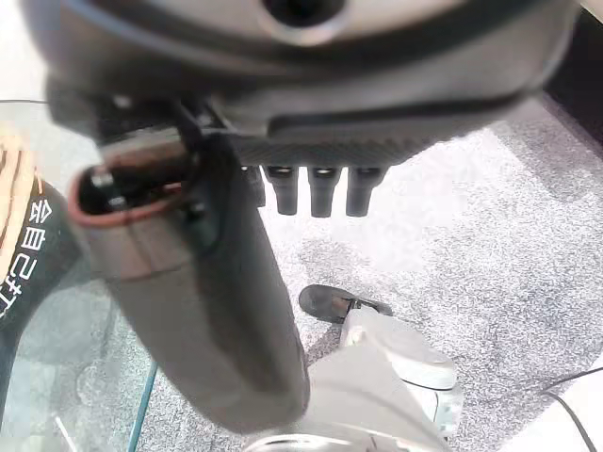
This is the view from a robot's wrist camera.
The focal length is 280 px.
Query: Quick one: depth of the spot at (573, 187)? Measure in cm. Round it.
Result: About 58 centimetres.
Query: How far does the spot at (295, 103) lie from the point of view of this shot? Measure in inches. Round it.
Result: About 2 inches.
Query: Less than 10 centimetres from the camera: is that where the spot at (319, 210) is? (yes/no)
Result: no
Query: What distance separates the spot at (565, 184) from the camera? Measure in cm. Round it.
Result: About 58 centimetres from the camera.
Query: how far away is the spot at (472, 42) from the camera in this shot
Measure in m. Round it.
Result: About 0.04 metres from the camera.
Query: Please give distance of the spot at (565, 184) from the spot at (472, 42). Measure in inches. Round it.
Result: approx 30 inches
